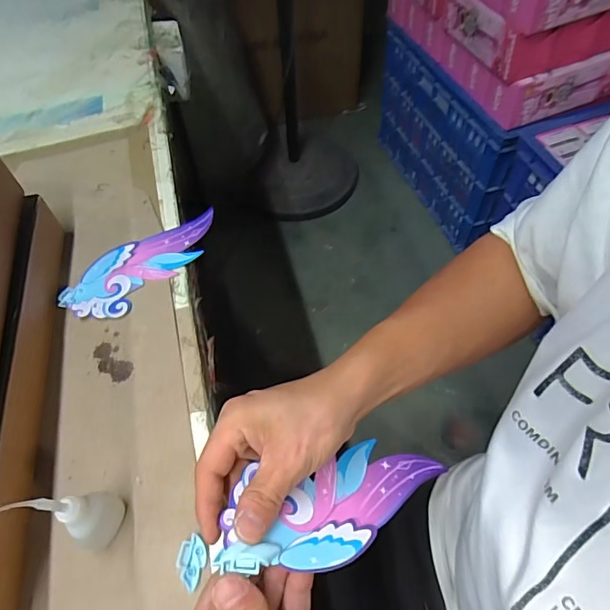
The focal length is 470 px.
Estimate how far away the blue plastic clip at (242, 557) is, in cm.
26.2
